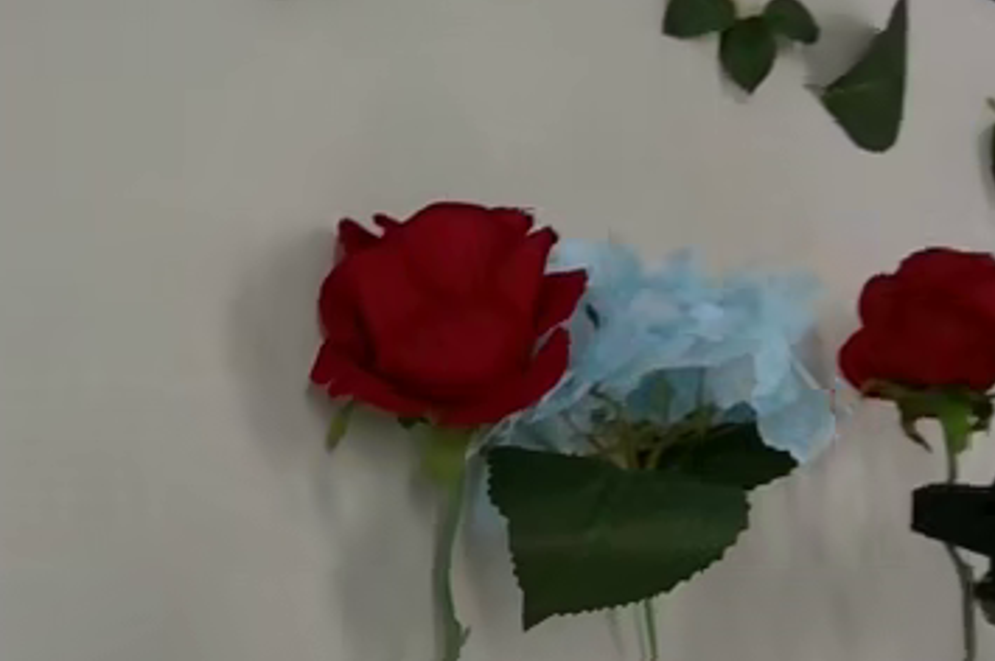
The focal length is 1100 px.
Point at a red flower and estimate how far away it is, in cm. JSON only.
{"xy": [441, 312], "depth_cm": 34.0}
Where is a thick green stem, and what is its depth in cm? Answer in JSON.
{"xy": [449, 642], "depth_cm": 38.6}
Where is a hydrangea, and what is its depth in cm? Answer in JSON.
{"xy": [674, 337], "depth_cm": 36.8}
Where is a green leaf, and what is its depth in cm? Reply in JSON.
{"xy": [567, 536], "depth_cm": 34.7}
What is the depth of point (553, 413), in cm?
39.1
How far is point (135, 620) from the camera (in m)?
0.320
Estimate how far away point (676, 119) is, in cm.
51.9
